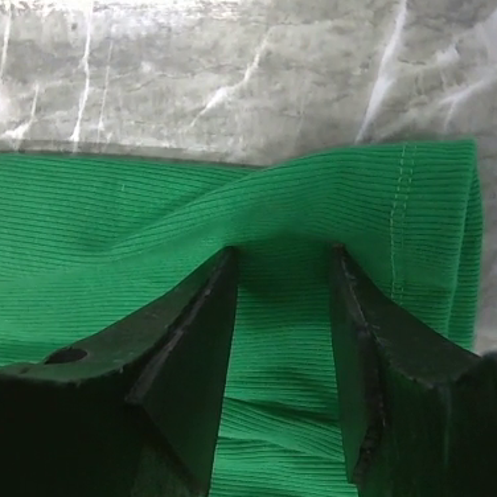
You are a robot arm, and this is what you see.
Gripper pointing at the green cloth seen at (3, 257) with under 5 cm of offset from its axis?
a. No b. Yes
a
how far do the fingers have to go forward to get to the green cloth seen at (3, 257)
0.8 cm.
